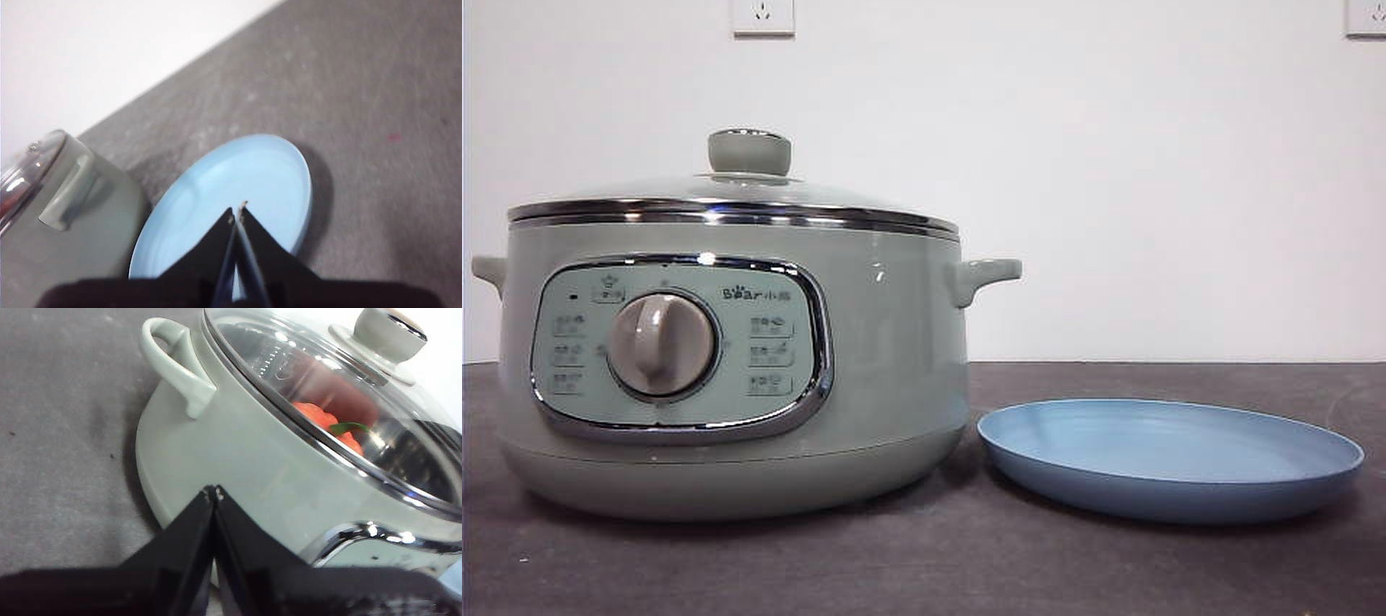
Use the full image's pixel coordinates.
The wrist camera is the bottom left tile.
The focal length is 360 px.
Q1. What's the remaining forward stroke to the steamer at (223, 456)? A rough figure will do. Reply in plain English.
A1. Along the tool axis, the steamer at (223, 456) sits beyond the tool tip by 7 centimetres.

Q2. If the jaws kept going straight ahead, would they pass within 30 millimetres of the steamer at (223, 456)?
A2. yes

